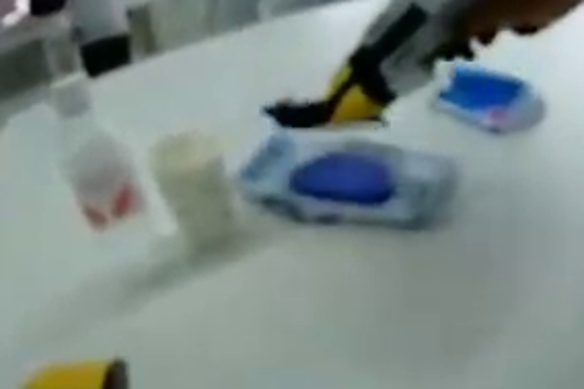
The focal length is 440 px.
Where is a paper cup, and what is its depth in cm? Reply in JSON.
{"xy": [188, 167], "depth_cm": 32.8}
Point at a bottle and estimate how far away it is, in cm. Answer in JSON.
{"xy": [101, 173], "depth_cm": 28.7}
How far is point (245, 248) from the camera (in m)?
0.37
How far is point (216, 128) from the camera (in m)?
0.58
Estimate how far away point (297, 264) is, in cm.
34.5
